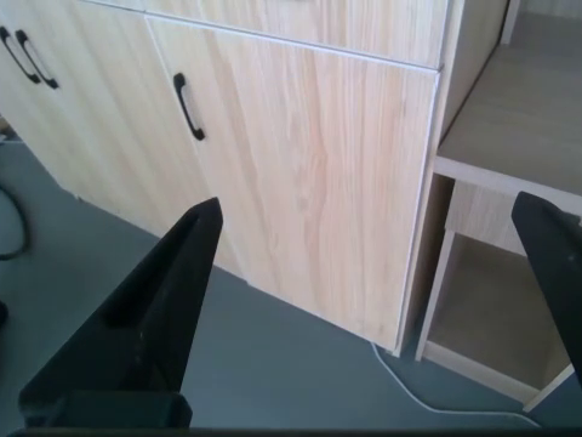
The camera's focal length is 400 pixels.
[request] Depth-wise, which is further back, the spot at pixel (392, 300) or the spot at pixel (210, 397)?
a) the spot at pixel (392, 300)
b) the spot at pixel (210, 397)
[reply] b
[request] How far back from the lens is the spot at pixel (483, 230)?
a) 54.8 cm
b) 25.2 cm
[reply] a
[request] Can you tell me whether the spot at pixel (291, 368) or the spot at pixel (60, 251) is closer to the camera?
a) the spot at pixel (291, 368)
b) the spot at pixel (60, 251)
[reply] a
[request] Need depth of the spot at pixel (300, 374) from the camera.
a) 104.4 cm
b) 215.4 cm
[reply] a
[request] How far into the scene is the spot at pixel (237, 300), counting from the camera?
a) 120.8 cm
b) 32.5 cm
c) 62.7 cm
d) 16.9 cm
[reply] a
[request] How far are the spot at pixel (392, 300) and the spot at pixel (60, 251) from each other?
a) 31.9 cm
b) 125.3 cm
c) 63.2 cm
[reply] b
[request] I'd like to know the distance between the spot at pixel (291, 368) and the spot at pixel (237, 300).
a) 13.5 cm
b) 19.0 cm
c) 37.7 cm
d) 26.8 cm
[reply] d
